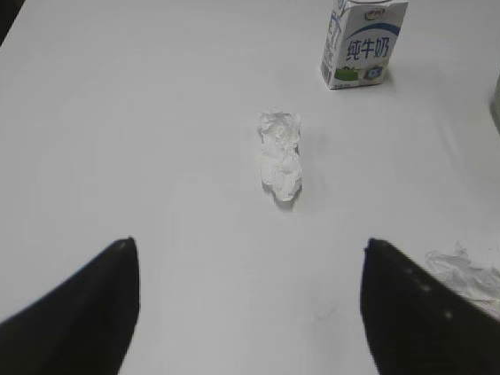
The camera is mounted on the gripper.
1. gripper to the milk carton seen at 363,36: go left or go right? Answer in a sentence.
Relative to the gripper, the milk carton seen at 363,36 is on the right.
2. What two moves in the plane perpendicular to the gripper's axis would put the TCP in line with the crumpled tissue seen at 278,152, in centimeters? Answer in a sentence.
To line the gripper up with the crumpled tissue seen at 278,152 in its own frame, it should move 3.2cm right and 7.3cm down.
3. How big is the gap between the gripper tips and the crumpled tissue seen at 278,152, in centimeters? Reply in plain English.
Distance from the fingertips to the crumpled tissue seen at 278,152: 29.4cm.
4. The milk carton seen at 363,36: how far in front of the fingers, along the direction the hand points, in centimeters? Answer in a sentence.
The forward distance from the fingertips along the gripper's axis to the milk carton seen at 363,36 is 36.0cm.
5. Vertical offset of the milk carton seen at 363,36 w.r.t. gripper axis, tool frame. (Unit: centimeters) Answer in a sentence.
Relative to where the jaws point in the wrist view, the milk carton seen at 363,36 is 2.5cm up.
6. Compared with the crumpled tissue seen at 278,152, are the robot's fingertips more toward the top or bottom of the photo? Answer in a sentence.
The robot's fingertips are nearer the bottom of the photo than the crumpled tissue seen at 278,152.
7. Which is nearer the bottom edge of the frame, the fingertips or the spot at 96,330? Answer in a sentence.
The spot at 96,330 is nearer the bottom of the frame than the fingertips.
